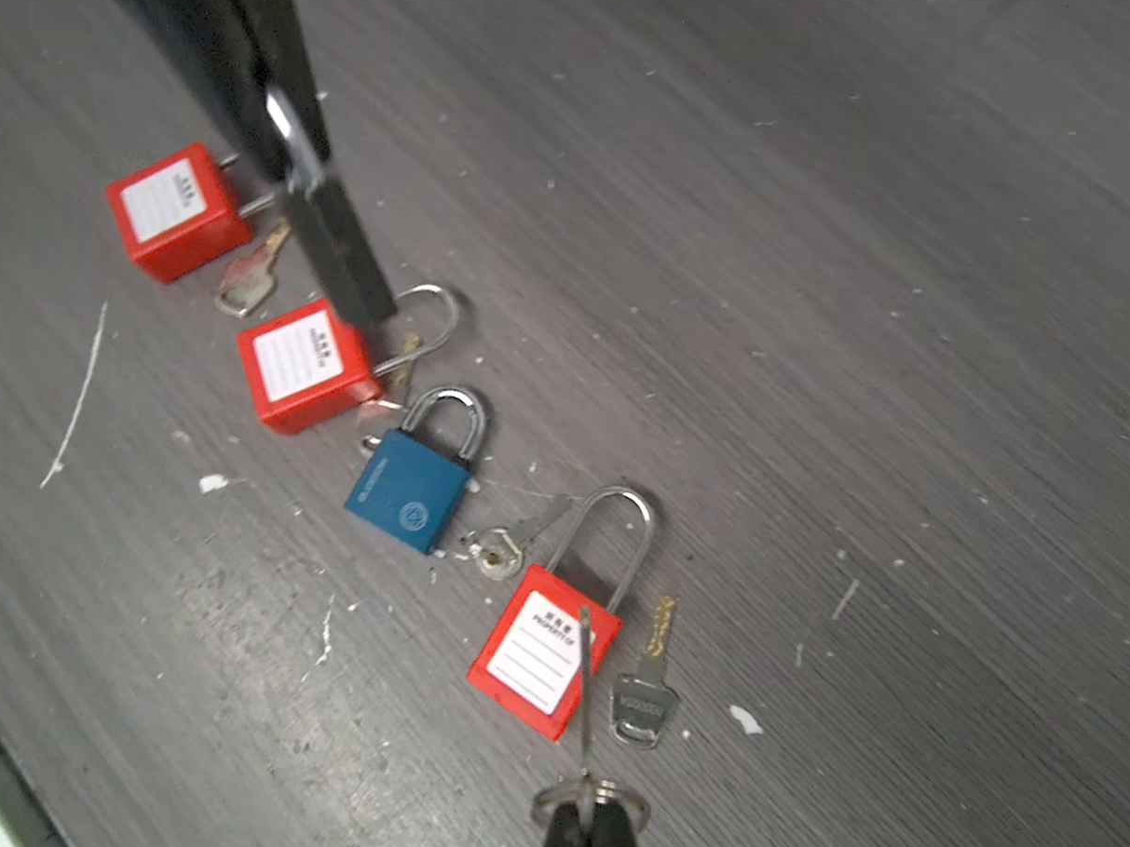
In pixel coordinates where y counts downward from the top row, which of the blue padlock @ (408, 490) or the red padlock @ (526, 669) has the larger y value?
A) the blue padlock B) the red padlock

B

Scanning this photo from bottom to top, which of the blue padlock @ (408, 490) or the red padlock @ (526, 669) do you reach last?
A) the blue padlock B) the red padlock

A

